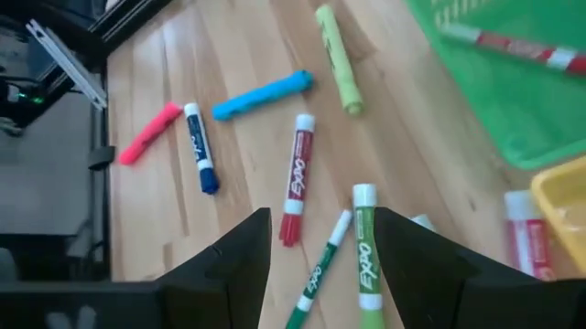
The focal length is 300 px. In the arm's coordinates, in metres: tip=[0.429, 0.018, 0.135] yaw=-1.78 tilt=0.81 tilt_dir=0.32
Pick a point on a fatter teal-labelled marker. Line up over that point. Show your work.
Fatter teal-labelled marker: pixel (364, 190)
Spot straight below the gripper: (393, 241)
Offset right in the image ≈ -0.015 m
Offset up in the image ≈ 0.039 m
Image right, in the arm's axes = (cos(yaw), sin(yaw)) = (cos(-1.78), sin(-1.78)) = (-0.208, -0.978)
Image up, in the arm's axes = (-sin(yaw), cos(yaw)) = (0.978, -0.208)
Move = offset right × image right + offset up × image up = -0.015 × (-0.208, -0.978) + 0.039 × (0.978, -0.208) = (0.041, 0.007) m
New position = tip + move = (0.429, 0.018) + (0.041, 0.007) = (0.470, 0.025) m
Length of the move = √(0.041² + 0.007²) = 0.042 m
Lined up before moving (within 0.02 m)? 0.042 ≥ 0.02, so no
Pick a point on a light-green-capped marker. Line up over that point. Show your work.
Light-green-capped marker: pixel (351, 97)
Spot straight below the gripper: (393, 241)
Offset right in the image ≈ -0.021 m
Offset up in the image ≈ 0.122 m
Image right, in the arm's axes = (cos(yaw), sin(yaw)) = (cos(-1.78), sin(-1.78)) = (-0.208, -0.978)
Image up, in the arm's axes = (-sin(yaw), cos(yaw)) = (0.978, -0.208)
Move = offset right × image right + offset up × image up = -0.021 × (-0.208, -0.978) + 0.122 × (0.978, -0.208) = (0.124, -0.005) m
New position = tip + move = (0.429, 0.018) + (0.124, -0.005) = (0.553, 0.013) m
Length of the move = √(0.124² + (-0.005)²) = 0.124 m
Lined up before moving (within 0.02 m)? 0.124 ≥ 0.02, so no
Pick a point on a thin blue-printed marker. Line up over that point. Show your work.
Thin blue-printed marker: pixel (211, 185)
Spot straight below the gripper: (393, 241)
Offset right in the image ≈ -0.179 m
Offset up in the image ≈ 0.062 m
Image right, in the arm's axes = (cos(yaw), sin(yaw)) = (cos(-1.78), sin(-1.78)) = (-0.208, -0.978)
Image up, in the arm's axes = (-sin(yaw), cos(yaw)) = (0.978, -0.208)
Move = offset right × image right + offset up × image up = -0.179 × (-0.208, -0.978) + 0.062 × (0.978, -0.208) = (0.098, 0.162) m
New position = tip + move = (0.429, 0.018) + (0.098, 0.162) = (0.527, 0.180) m
Length of the move = √(0.098² + 0.162²) = 0.189 m
Lined up before moving (within 0.02 m)? 0.189 ≥ 0.02, so no
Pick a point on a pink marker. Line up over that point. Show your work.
Pink marker: pixel (289, 234)
Spot straight below the gripper: (393, 241)
Offset right in the image ≈ -0.083 m
Offset up in the image ≈ 0.008 m
Image right, in the arm's axes = (cos(yaw), sin(yaw)) = (cos(-1.78), sin(-1.78)) = (-0.208, -0.978)
Image up, in the arm's axes = (-sin(yaw), cos(yaw)) = (0.978, -0.208)
Move = offset right × image right + offset up × image up = -0.083 × (-0.208, -0.978) + 0.008 × (0.978, -0.208) = (0.025, 0.080) m
New position = tip + move = (0.429, 0.018) + (0.025, 0.080) = (0.454, 0.098) m
Length of the move = √(0.025² + 0.080²) = 0.084 m
Lined up before moving (within 0.02 m)? 0.084 ≥ 0.02, so no
